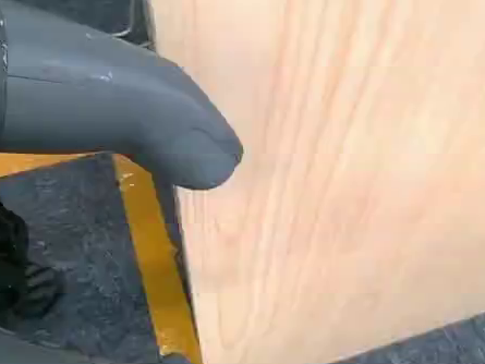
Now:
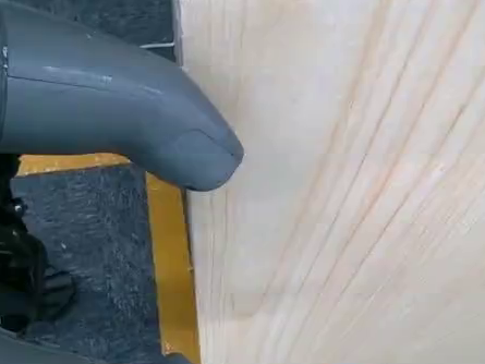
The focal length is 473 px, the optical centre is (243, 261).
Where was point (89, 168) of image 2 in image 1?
[58, 164]
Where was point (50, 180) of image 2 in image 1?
[18, 181]
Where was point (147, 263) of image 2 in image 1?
[128, 248]
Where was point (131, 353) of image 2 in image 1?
[124, 338]
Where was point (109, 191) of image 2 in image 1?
[80, 183]
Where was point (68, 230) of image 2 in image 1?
[44, 227]
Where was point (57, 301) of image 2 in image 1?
[43, 295]
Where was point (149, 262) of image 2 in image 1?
[130, 246]
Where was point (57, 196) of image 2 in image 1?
[28, 196]
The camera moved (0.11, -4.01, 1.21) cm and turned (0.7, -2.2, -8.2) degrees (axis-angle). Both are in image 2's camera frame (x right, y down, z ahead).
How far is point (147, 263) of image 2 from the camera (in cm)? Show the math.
Match in image 1: (128, 248)
Lens distortion: small
Without the rotation = (128, 248) rotated by (-0.7, 2.2, 8.2) degrees = (150, 239)
Parallax in y = 239 - 263 = -24 px
Pixels from centre = 239 - 261 = -22 px
Depth = (focal length · move down - pixels from centre · move ahead) / parallax = (473 · (-4.01) - (-22) · 1.21) / (-24) = (-1896.73 - (-26.62)) / (-24) = -1870.11 / (-24) = 77.9 cm
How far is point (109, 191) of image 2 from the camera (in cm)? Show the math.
Match in image 1: (80, 183)
Lens distortion: small
Without the rotation = (80, 183) rotated by (-0.7, 2.2, 8.2) degrees = (112, 169)
Parallax in y = 169 - 191 = -22 px
Pixels from centre = 169 - 261 = -92 px
Depth = (focal length · move down - pixels from centre · move ahead) / parallax = (473 · (-4.01) - (-92) · 1.21) / (-22) = (-1896.73 - (-111.32)) / (-22) = -1785.41 / (-22) = 81.2 cm
